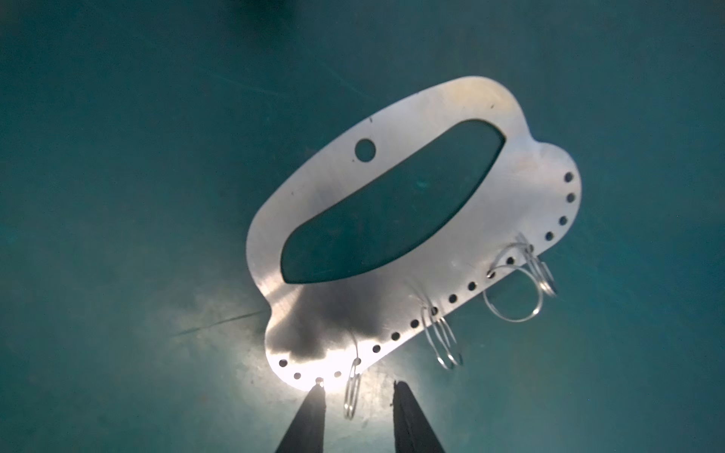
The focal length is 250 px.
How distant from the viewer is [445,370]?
124 mm

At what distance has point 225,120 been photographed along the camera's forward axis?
91 millimetres

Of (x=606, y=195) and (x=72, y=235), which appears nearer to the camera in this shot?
(x=72, y=235)

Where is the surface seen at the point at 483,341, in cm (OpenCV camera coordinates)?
(6.2, 4.3, 12.4)

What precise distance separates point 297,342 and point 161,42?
0.11 m

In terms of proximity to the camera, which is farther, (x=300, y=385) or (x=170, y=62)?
(x=300, y=385)

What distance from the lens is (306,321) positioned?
0.358 feet

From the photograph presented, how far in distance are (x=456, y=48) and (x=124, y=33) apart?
114mm

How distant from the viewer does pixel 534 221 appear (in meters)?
0.11

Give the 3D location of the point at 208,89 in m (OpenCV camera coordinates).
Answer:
(-0.052, -0.052, 0.089)

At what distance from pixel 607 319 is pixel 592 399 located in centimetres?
4.5

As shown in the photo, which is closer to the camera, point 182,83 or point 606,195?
point 182,83

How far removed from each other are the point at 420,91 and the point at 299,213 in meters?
0.07

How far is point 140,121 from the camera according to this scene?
0.09 m

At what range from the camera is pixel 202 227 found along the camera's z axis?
0.318 ft

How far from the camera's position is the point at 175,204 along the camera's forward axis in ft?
0.31

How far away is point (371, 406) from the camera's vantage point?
0.12 metres
